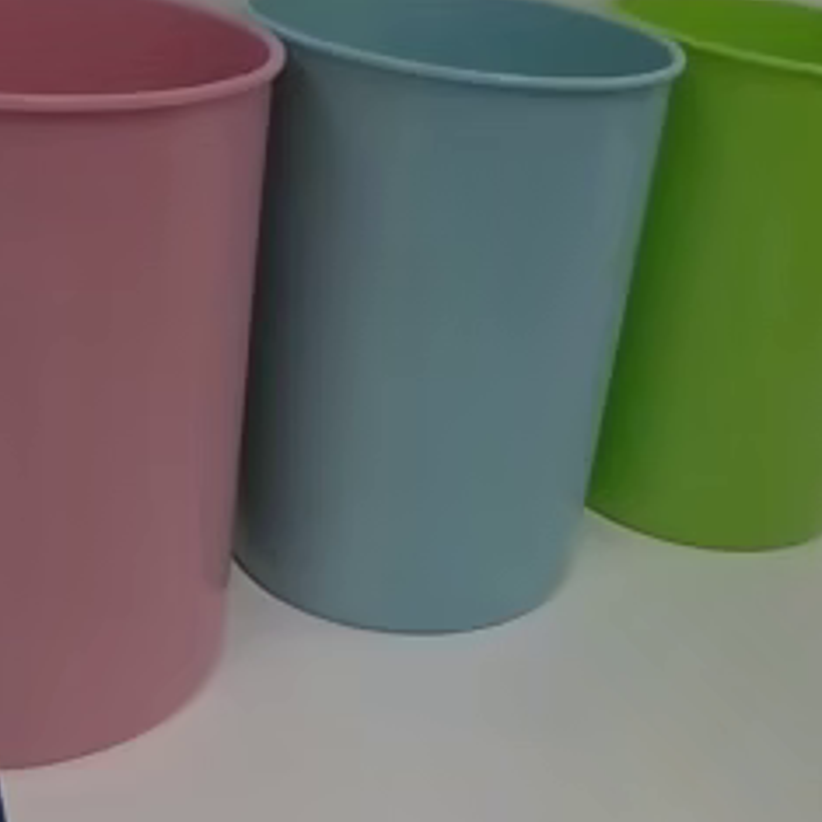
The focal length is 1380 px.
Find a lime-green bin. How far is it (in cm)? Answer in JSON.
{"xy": [792, 194], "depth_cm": 55.6}
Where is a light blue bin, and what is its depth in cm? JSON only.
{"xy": [449, 243], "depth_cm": 46.7}
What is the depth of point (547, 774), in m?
0.474
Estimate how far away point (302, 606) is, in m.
0.544
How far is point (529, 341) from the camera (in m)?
0.495
